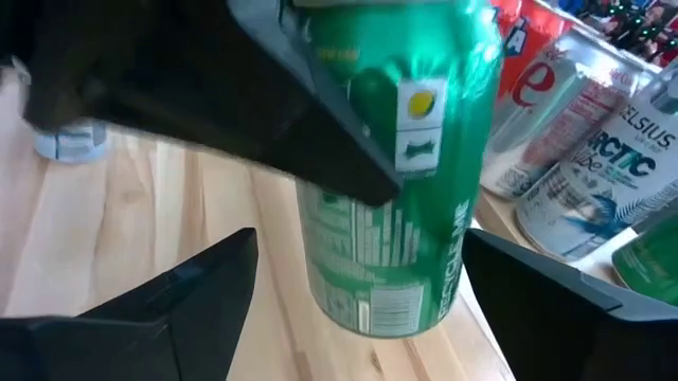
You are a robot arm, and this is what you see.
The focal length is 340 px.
Between the spot at pixel [243, 279] and the spot at pixel [146, 174], what's closest to the camera?
Answer:
spot at pixel [243, 279]
Between the spot at pixel [252, 65] and the spot at pixel [237, 326], what's closest to the camera?
Answer:
spot at pixel [252, 65]
Between the spot at pixel [384, 182] and the spot at pixel [442, 341], what's closest to the camera?
Answer:
spot at pixel [384, 182]
